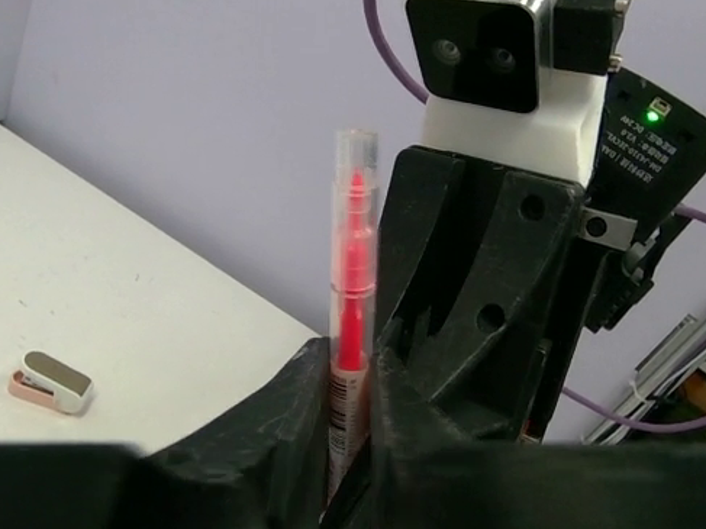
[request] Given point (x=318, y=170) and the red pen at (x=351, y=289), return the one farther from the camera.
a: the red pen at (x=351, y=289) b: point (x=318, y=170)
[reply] b
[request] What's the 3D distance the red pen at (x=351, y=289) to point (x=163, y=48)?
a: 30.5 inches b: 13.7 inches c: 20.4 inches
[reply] a
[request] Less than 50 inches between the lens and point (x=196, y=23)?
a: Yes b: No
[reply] a
